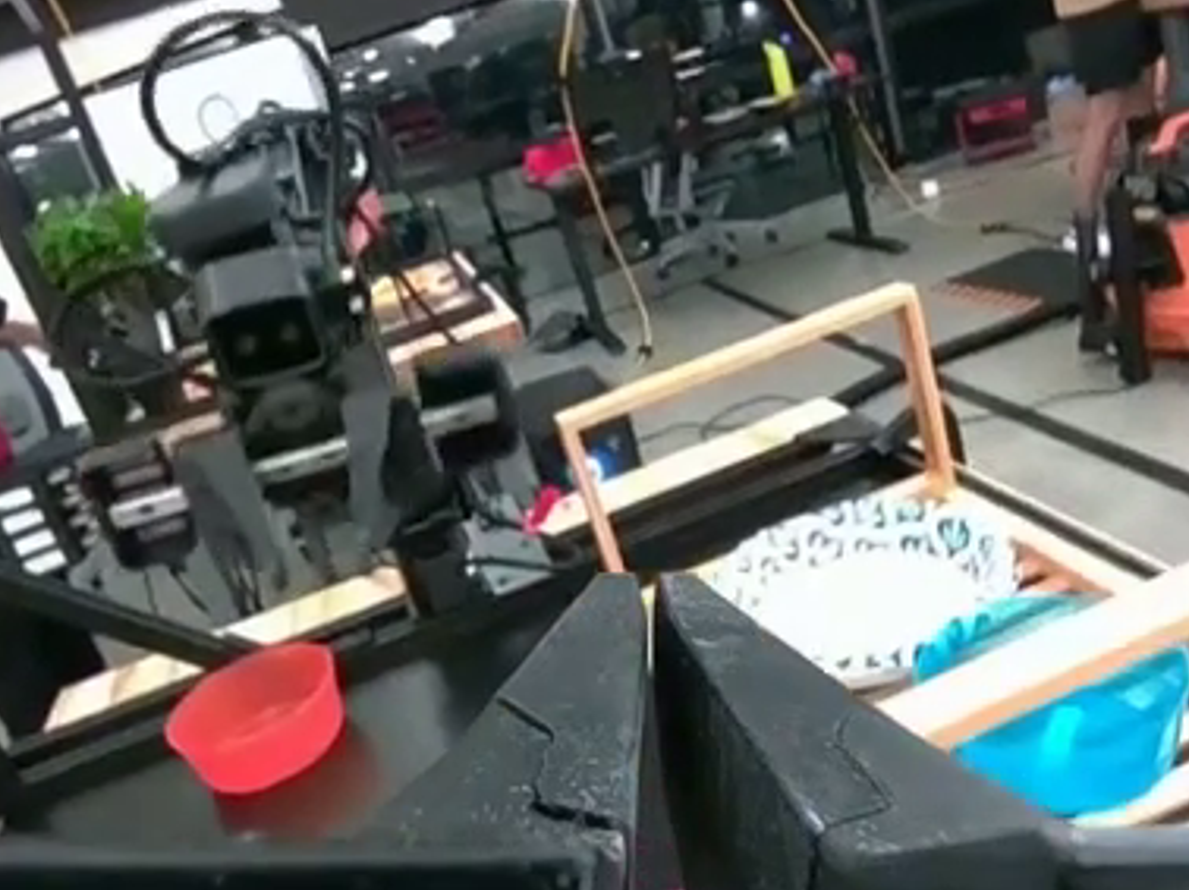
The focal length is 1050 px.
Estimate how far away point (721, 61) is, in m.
3.482
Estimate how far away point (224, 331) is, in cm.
40.8
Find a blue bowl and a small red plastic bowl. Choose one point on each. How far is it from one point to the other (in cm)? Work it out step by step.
Blue bowl: at (1080, 756), depth: about 41.4 cm
Small red plastic bowl: at (253, 724), depth: about 69.6 cm
Offset in the image plane: about 42.2 cm
Depth offset = 69.6 - 41.4 = 28.2 cm
Straight-line distance = sqrt(offset in the image plane^2 + depth offset^2) = sqrt(42.2^2 + 28.2^2) = 50.8 cm
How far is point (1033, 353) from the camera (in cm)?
275.5
